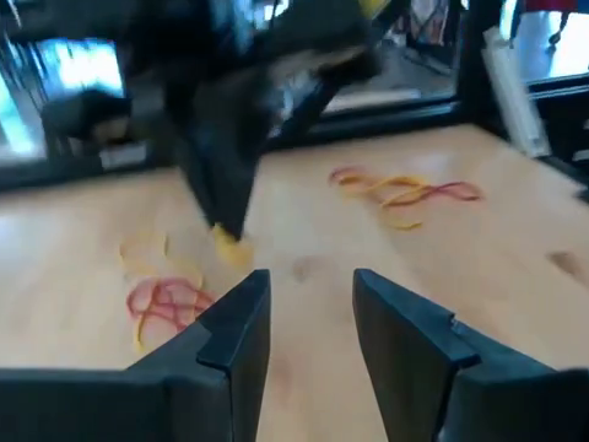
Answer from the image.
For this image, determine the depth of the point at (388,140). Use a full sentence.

The camera is separated from the point at (388,140) by 47.1 centimetres.

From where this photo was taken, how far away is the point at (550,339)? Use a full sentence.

The image puts the point at (550,339) at a depth of 21.9 centimetres.

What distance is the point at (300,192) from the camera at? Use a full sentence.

The range from the camera to the point at (300,192) is 38.5 centimetres.

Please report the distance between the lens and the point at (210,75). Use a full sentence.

The point at (210,75) lies at roughly 19.2 centimetres from the camera.

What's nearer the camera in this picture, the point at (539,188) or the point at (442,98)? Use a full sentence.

Between the point at (539,188) and the point at (442,98), the one more in the foreground is the point at (539,188).

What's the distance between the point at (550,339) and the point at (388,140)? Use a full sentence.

Taking depth into account, the point at (550,339) and the point at (388,140) are 29.9 centimetres apart.

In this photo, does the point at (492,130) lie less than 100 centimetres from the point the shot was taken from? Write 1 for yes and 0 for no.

1

